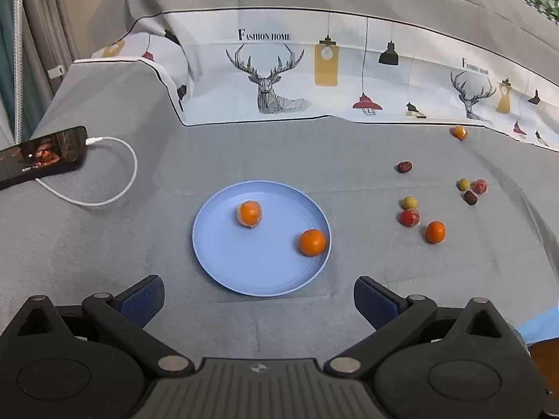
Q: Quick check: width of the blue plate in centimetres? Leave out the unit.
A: 20.0
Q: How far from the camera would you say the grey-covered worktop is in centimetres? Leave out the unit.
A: 38.8
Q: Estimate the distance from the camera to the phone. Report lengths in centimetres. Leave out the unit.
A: 28.6
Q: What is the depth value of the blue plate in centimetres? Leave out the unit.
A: 39.5
